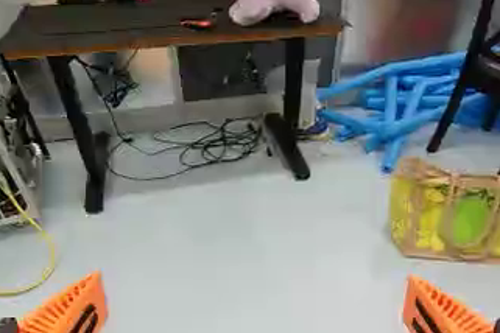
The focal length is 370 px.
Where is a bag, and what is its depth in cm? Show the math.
Position in the image: (447, 215)
Opposite edges: (474, 260), (475, 174)
Apparent span = √((475 − 474)² + (260 − 174)²) = 86 px
True span ≈ 30.5 cm
Depth = focal length × true span ÷ apparent span = 370 × 30.5 ÷ 86 = 131.2 cm
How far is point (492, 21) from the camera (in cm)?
203.6
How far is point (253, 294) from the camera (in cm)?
119.8
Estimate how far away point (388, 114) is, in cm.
182.9
